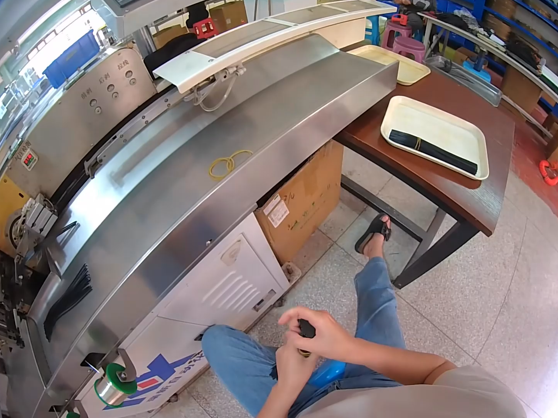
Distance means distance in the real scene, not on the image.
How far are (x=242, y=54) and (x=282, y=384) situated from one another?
602 mm

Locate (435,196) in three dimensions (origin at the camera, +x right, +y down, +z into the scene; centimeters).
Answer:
(35.7, -3.3, 45.7)

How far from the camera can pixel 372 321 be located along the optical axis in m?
0.610

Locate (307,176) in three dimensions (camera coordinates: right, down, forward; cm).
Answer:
(9.6, -11.1, 80.3)

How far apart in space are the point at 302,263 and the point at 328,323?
85.6cm

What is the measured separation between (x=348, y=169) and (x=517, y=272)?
53.04 inches

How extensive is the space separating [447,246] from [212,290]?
632 millimetres

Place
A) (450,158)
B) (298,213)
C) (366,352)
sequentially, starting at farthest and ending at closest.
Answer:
(298,213) > (450,158) > (366,352)

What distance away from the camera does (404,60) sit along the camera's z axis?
2.307 ft

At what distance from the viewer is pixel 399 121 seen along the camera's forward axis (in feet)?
1.682

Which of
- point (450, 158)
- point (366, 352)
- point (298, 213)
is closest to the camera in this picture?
point (366, 352)

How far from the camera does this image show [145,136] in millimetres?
447

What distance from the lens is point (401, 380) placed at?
282mm

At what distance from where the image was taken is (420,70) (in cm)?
68.2

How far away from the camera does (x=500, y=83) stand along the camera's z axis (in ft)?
5.087

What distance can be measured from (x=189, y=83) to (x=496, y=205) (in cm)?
69.0

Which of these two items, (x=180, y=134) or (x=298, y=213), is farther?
(x=298, y=213)

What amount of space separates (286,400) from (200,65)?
60.8 cm

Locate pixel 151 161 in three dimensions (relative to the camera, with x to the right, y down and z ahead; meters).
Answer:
(-0.272, -0.102, 0.445)

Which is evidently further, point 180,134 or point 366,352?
point 180,134

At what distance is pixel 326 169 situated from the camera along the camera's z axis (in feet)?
2.880

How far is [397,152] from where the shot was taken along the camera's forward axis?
1.631 feet
